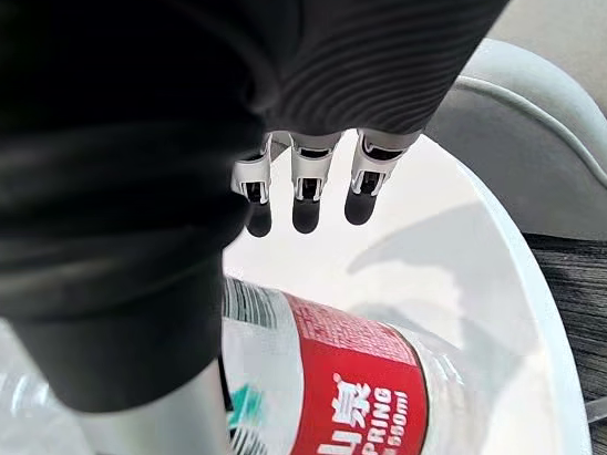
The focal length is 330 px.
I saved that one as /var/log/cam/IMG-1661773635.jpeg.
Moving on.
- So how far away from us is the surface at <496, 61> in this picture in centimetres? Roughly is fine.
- 30 cm
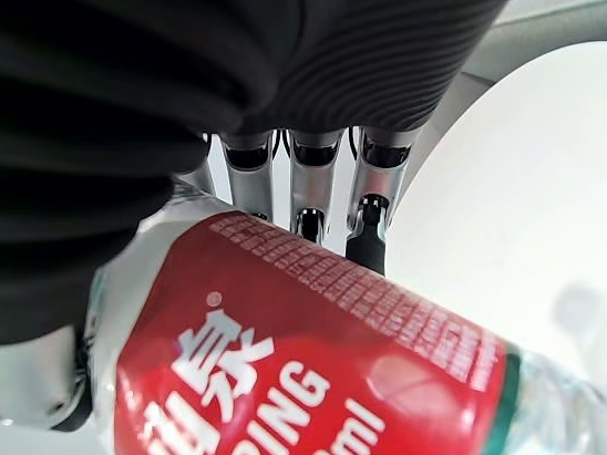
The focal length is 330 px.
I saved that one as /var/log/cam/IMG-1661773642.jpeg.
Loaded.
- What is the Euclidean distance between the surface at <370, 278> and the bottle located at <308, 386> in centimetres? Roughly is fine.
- 3 cm
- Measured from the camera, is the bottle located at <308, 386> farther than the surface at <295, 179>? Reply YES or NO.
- NO
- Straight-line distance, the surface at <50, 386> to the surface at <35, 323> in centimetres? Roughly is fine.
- 2 cm
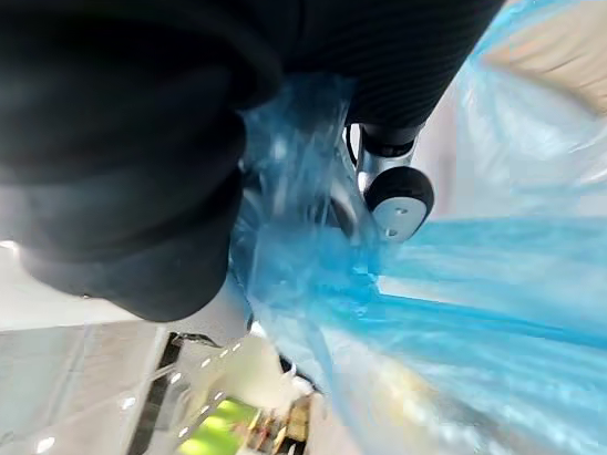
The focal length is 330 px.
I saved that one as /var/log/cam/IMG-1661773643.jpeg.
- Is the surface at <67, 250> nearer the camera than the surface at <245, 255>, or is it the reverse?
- the surface at <67, 250>
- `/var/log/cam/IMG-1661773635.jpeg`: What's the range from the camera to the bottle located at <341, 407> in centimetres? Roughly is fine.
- 11 cm
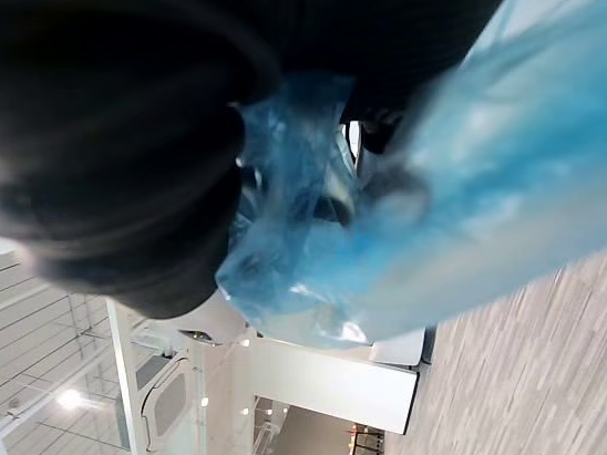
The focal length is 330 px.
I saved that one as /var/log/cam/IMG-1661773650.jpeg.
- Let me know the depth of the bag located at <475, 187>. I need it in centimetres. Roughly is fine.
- 9 cm
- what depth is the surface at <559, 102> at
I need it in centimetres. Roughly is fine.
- 9 cm
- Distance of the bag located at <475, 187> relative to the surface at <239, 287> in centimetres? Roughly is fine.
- 7 cm
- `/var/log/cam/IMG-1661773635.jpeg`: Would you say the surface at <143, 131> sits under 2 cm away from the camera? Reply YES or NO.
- NO
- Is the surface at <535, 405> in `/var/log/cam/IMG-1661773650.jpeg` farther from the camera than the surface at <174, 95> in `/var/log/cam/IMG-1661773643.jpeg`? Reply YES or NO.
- YES
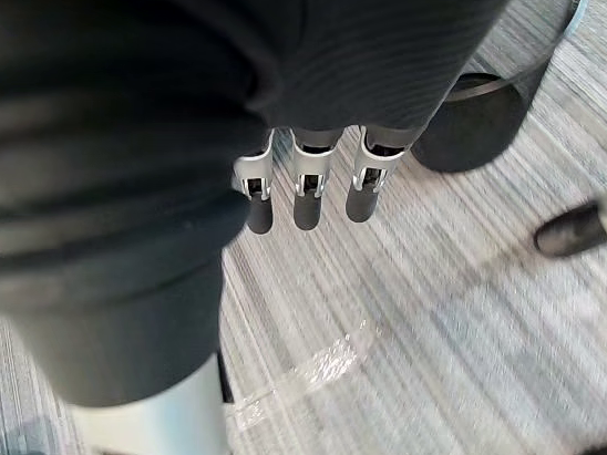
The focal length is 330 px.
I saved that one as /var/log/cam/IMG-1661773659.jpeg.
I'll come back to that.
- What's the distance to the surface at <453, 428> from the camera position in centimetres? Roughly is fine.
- 50 cm
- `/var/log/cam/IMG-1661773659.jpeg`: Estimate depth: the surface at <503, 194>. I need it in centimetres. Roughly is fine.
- 54 cm
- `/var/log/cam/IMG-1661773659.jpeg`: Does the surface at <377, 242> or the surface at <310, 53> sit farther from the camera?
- the surface at <377, 242>
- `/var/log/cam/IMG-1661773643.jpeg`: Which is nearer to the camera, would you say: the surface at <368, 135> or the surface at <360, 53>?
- the surface at <360, 53>
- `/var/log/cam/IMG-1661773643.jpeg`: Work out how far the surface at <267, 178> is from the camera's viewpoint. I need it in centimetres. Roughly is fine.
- 10 cm
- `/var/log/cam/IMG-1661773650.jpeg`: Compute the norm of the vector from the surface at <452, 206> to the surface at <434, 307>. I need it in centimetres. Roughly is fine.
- 3 cm
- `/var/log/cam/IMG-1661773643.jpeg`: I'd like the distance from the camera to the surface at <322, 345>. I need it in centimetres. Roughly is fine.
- 13 cm
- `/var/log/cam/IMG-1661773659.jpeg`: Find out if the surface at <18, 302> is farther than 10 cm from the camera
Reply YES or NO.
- NO
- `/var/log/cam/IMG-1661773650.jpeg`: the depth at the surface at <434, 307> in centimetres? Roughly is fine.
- 10 cm
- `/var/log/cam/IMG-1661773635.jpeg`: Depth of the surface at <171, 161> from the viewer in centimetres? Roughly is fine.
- 5 cm
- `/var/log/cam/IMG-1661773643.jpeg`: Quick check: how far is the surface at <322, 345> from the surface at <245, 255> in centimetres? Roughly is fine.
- 5 cm
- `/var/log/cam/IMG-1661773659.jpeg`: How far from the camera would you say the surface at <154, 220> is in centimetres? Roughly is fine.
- 5 cm
